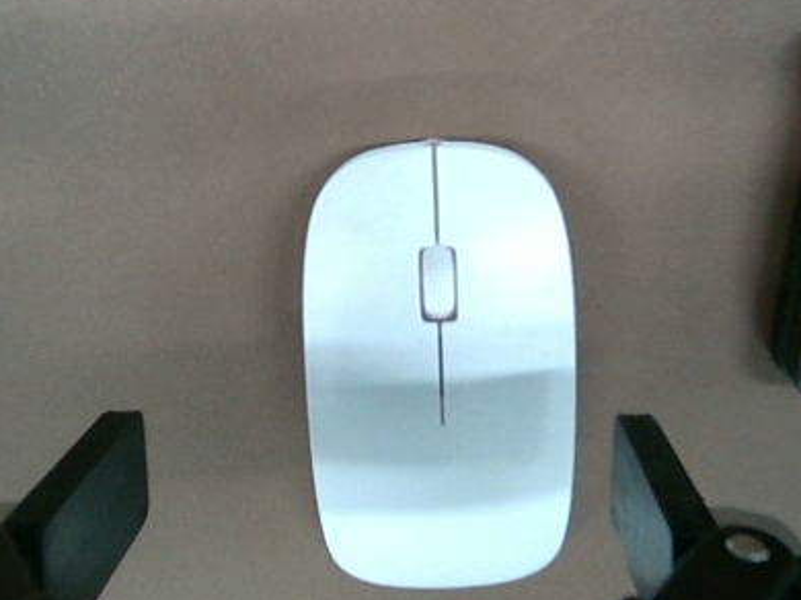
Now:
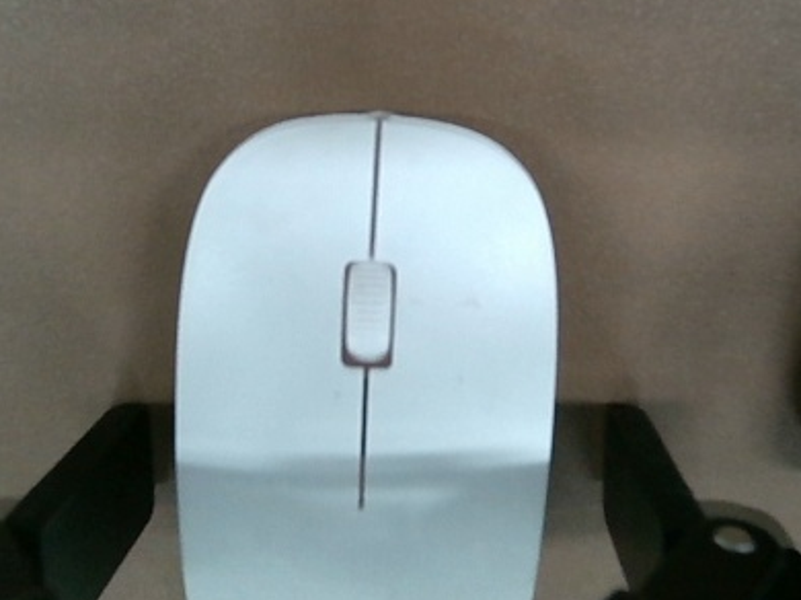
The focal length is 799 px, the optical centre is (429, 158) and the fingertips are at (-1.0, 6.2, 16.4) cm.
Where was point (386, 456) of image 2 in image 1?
[459, 383]
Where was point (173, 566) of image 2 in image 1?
[306, 474]
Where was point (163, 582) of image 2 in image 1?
[298, 490]
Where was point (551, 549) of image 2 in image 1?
[583, 442]
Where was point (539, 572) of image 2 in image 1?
[575, 460]
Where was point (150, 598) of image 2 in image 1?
[288, 507]
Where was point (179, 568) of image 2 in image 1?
[311, 475]
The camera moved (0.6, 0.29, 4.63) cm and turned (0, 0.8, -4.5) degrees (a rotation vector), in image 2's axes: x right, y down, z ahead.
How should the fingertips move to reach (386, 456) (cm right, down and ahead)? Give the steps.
Match in image 1: (459, 383)
Lens distortion: small
Without the rotation = (459, 383) rotated by (0, -0.8, 4.5) degrees = (430, 384)
Disparity in y = 384 - 456 = -72 px
Pixels from centre = 384 - 158 = 226 px
Depth = (focal length * move down - pixels from centre * move ahead) / disparity = (799 * 0.29 - 226 * 4.63) / (-72) = (231.71 - 1046.38) / (-72) = -814.67 / (-72) = 11.3 cm
Right of the camera = (x - centre x) * depth / focal length = (386 - 429) * 11.3 / 799 = -0.6 cm
Down from the camera = (y - centre y) * depth / focal length = (456 - 158) * 11.3 / 799 = 4.2 cm
Offset = (right, down, depth) - fingertips = (-0.6, 4.2, 11.3) - (-1.0, 6.2, 16.4) = (0.4, -2.0, -5.1) cm
Would closing now pinch that exact spot? no
